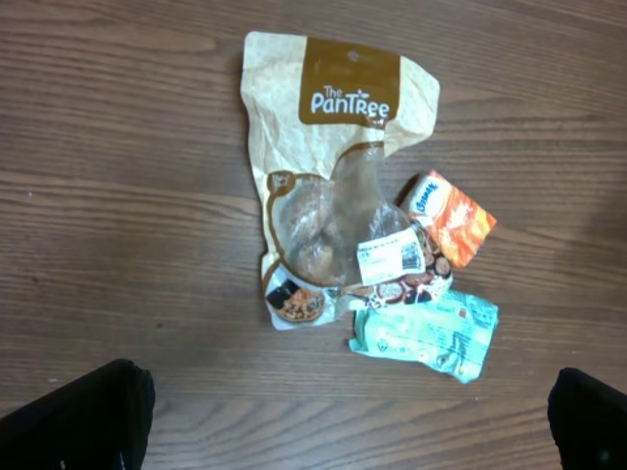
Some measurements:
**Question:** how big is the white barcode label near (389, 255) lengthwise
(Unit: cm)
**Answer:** 4.7 centimetres

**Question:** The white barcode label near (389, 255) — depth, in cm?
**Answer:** 30.8 centimetres

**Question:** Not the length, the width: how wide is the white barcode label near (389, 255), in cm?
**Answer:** 3.1 centimetres

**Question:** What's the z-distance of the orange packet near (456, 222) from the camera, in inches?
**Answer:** 13.8 inches

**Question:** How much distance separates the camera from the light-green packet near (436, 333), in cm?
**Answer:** 34.4 centimetres

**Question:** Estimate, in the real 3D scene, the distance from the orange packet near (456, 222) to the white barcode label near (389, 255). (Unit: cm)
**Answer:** 7.7 centimetres

